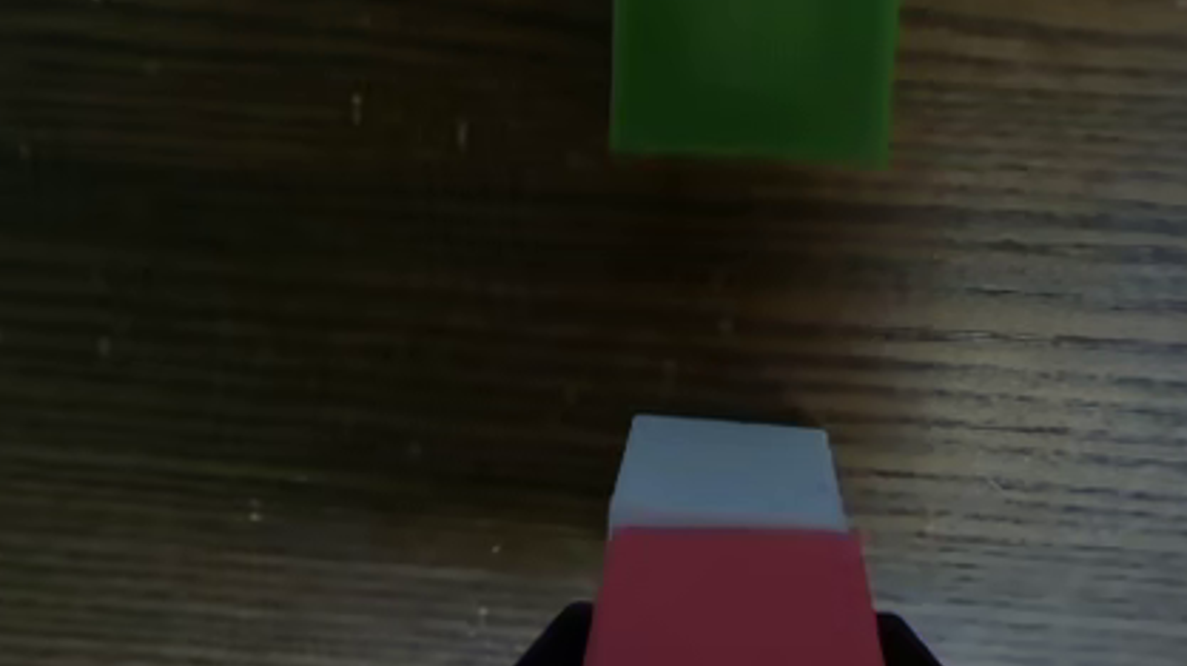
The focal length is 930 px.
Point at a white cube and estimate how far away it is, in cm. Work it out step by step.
Pixel: (727, 473)
Opposite edges: (619, 473), (835, 473)
Size in pixels = 835 - 619 = 216 px
True size ≈ 2.5 cm
Distance from the camera = focal length * true size / size in pixels = 930 * 2.5 / 216 = 10.8 cm
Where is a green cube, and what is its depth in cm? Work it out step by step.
Pixel: (761, 7)
Opposite edges: (613, 2), (898, 19)
Size in pixels = sqrt((898 - 613)^2 + (19 - 2)^2) = 286 px
True size ≈ 2.5 cm
Distance from the camera = focal length * true size / size in pixels = 930 * 2.5 / 286 = 8.1 cm
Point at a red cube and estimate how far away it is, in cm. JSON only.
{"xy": [738, 638], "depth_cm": 7.9}
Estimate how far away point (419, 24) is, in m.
0.108
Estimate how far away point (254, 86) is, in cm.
11.1
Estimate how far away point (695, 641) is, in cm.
7.8
